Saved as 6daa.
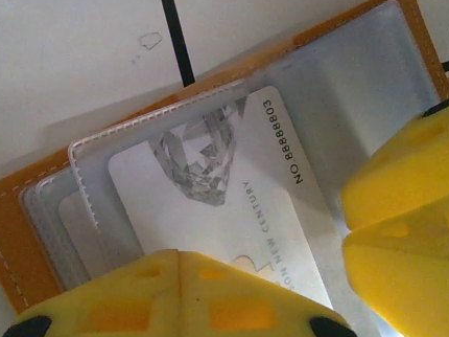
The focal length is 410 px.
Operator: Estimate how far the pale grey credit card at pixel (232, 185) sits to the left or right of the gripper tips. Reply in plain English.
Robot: Estimate: 1.5 centimetres right.
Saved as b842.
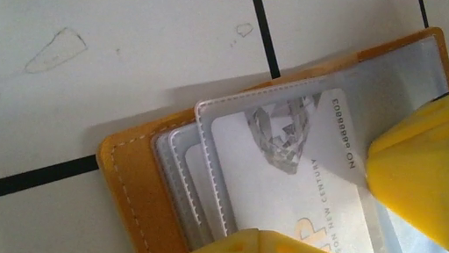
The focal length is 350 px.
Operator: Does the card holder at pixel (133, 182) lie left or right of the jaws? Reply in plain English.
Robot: Left, as far as I can tell.
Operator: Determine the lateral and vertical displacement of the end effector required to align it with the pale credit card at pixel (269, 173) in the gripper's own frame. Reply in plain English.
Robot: Shift 0.4 centimetres right and 1.3 centimetres up.
